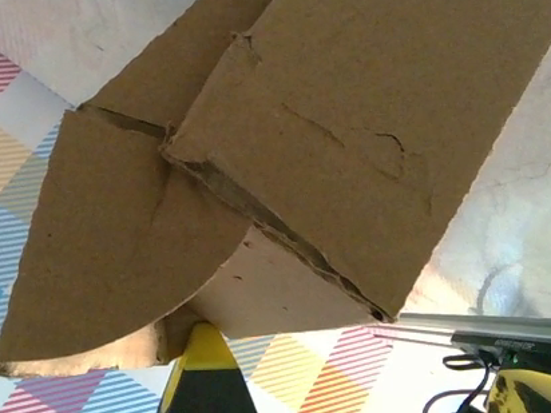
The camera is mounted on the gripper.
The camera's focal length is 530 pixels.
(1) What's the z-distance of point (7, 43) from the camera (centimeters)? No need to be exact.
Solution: approx. 60 cm
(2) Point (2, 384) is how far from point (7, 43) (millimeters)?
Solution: approx. 433 mm
